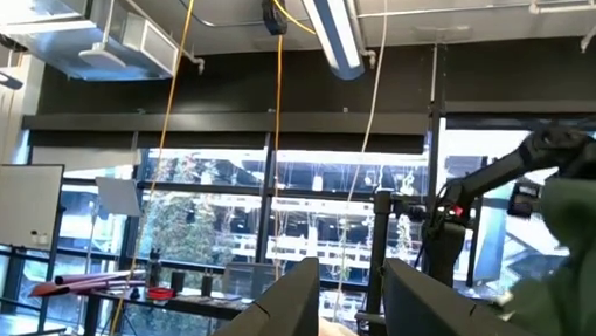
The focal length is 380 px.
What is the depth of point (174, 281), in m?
2.601
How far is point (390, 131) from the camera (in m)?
3.450
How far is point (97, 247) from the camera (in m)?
4.218
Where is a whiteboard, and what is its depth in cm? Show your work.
Pixel: (27, 184)
Edges: (18, 246), (29, 166)
Apparent size = sqrt((29 - 18)^2 + (246 - 166)^2) = 81 px
True size: about 89.5 cm
Distance from the camera = focal length * true size / apparent size = 380 * 89.5 / 81 = 419.9 cm
